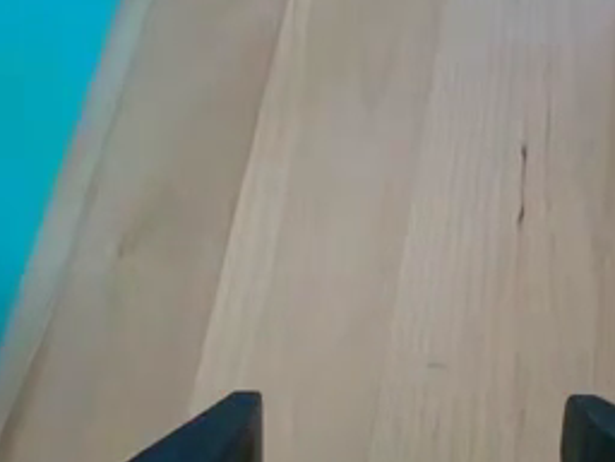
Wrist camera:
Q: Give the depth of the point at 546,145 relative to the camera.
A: approx. 19.1 cm
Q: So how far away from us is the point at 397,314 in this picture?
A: approx. 18.3 cm
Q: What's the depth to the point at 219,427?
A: approx. 9.0 cm
